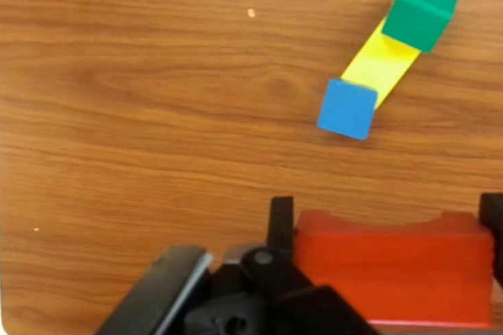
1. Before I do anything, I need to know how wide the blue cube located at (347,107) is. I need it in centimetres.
2.9 centimetres
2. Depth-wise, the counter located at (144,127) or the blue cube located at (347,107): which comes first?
the blue cube
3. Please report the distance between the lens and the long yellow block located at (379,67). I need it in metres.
0.308 metres
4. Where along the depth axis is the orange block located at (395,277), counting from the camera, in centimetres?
15.3 centimetres
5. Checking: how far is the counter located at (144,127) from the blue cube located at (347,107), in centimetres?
15.1 centimetres
